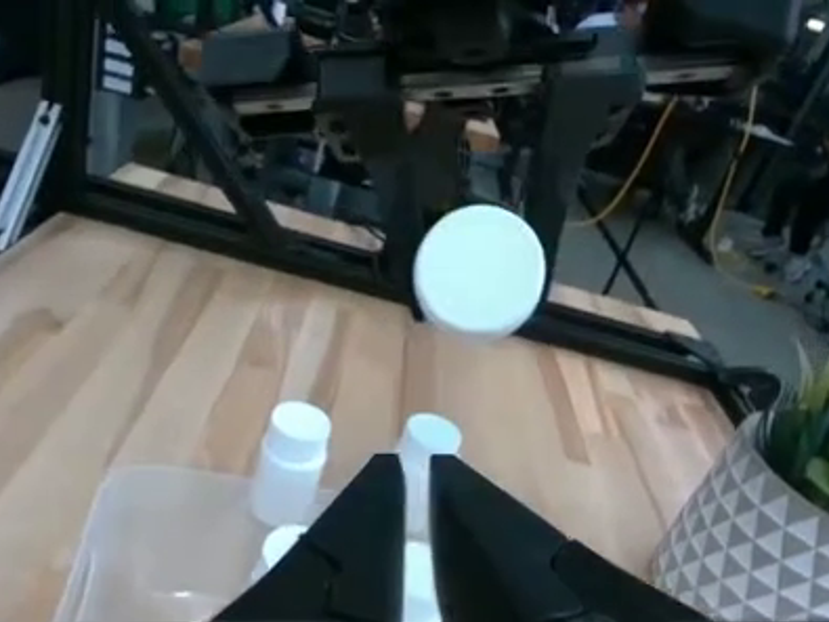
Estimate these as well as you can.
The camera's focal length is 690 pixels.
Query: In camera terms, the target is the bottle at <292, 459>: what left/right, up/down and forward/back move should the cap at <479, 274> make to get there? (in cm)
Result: Left: 7.4 cm, down: 7.7 cm, forward: 20.4 cm.
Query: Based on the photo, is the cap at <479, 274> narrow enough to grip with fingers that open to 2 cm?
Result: No.
